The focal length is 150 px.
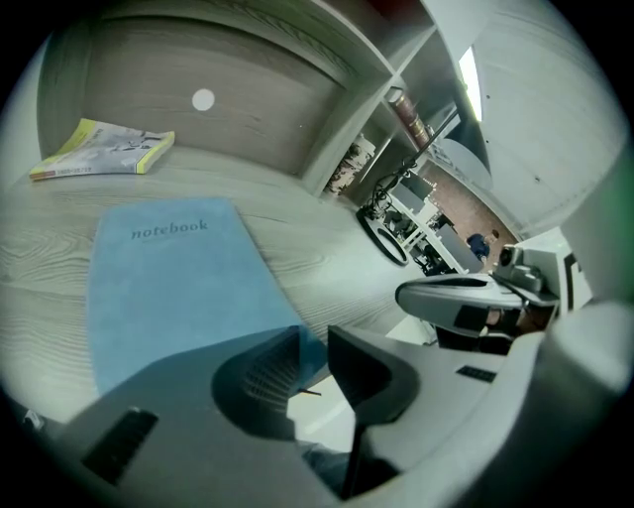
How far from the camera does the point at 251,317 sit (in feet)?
0.368

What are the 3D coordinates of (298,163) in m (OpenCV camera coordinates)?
(-0.047, -0.265, 0.399)

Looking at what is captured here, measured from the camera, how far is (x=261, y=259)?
0.145 meters

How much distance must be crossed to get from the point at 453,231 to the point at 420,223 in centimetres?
49.3

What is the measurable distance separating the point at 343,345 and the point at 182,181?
0.911 feet

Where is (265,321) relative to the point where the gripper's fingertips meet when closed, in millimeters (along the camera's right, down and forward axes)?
(-48, 3, 5)

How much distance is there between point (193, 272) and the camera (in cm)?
11.0

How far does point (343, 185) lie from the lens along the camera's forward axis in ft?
1.361

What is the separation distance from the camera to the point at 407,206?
7.116 ft

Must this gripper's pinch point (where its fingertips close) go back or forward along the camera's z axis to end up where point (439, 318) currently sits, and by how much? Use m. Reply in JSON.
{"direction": "back", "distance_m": 0.018}

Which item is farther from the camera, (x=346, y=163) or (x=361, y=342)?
(x=346, y=163)

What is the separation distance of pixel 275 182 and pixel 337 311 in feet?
0.962

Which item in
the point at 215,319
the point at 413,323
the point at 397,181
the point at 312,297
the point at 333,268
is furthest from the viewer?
the point at 413,323

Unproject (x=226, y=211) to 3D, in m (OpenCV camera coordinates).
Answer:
(-0.109, -0.052, 0.167)

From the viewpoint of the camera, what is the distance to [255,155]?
1.098 ft

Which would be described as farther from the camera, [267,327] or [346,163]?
[346,163]

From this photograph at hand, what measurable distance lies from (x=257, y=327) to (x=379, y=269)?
239 millimetres

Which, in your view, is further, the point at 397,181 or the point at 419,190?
the point at 419,190

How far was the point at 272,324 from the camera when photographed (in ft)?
0.378

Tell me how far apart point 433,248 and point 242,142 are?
3.427 m

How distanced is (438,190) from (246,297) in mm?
5322

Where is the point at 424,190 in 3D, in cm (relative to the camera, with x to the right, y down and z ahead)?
(173.9, -100.8, 196.1)

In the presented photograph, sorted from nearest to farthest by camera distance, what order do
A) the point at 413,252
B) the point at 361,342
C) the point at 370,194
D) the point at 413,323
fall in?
the point at 361,342 → the point at 370,194 → the point at 413,323 → the point at 413,252

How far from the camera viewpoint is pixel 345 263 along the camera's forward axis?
0.226m

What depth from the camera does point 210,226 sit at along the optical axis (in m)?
0.143

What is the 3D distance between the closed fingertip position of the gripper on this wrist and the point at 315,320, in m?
0.028

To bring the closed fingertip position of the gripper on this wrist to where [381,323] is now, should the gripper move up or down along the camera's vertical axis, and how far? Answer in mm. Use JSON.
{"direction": "down", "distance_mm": 38}
